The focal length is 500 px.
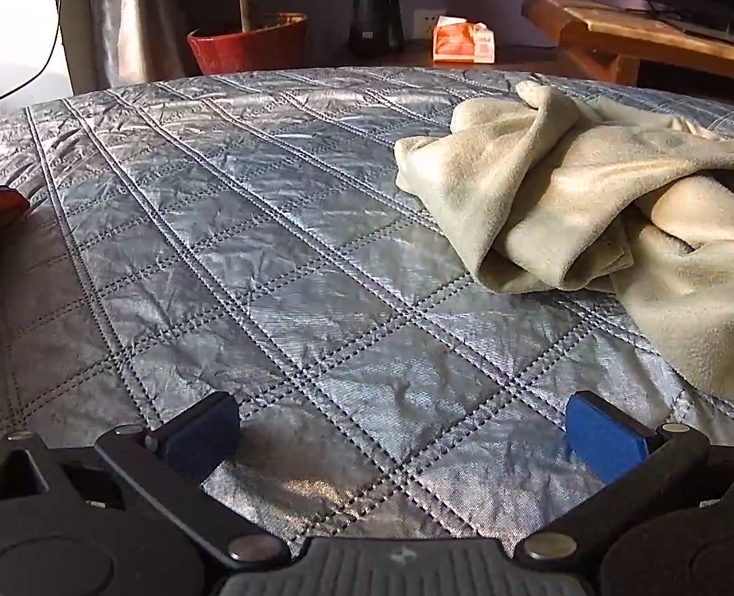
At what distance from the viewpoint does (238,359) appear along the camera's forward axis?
17.7 cm

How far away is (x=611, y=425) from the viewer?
0.357 feet

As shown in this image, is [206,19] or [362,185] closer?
[362,185]

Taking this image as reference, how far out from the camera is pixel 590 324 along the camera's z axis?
0.605 ft

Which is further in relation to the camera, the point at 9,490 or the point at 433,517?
the point at 433,517

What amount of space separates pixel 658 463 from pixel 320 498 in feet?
0.306

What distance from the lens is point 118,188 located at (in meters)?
0.284

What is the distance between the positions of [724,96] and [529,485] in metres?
1.148

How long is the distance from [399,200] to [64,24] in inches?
37.59

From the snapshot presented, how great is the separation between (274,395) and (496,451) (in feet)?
0.245

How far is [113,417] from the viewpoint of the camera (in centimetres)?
15.6

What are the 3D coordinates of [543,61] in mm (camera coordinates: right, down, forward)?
(377, -514, 957)

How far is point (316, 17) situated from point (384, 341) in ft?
3.887

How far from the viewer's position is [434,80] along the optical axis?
421 millimetres

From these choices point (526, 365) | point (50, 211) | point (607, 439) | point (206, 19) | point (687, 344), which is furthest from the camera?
point (206, 19)

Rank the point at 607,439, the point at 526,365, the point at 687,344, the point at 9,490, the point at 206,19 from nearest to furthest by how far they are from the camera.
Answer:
the point at 9,490, the point at 607,439, the point at 687,344, the point at 526,365, the point at 206,19

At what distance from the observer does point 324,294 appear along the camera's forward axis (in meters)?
0.204

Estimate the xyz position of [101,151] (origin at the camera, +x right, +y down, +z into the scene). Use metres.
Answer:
(-0.205, -0.109, 0.335)

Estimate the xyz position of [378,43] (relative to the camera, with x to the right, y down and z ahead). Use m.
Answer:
(0.017, -0.540, 0.973)

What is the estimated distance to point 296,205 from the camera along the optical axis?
0.256 m

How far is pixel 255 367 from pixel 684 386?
0.155 metres

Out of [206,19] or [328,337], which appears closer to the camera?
[328,337]

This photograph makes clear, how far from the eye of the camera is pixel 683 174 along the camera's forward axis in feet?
0.539
